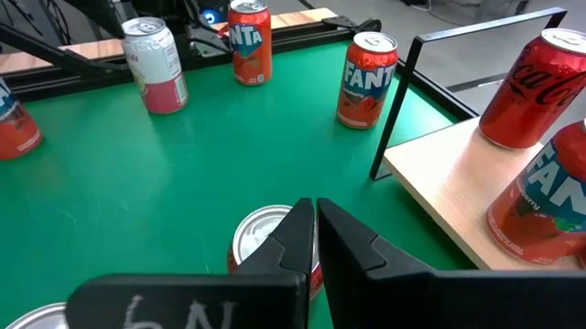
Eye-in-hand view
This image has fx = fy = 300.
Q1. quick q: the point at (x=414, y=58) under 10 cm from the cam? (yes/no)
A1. No.

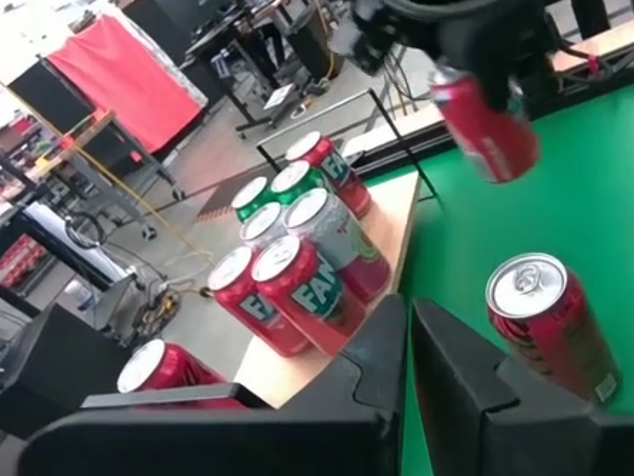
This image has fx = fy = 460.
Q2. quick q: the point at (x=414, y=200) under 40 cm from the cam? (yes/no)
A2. No.

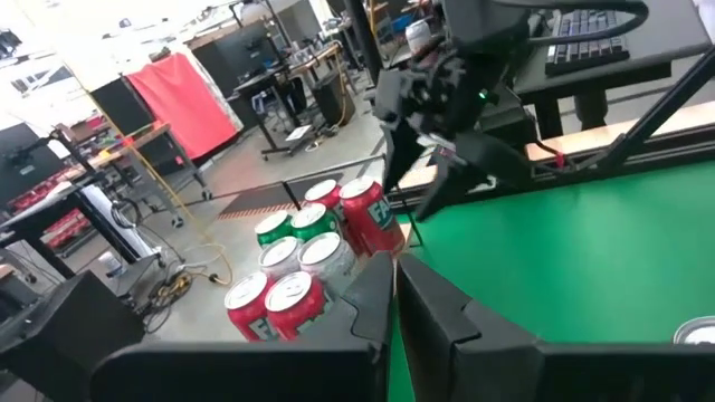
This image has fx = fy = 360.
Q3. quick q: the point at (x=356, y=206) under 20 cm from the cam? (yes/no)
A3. No.

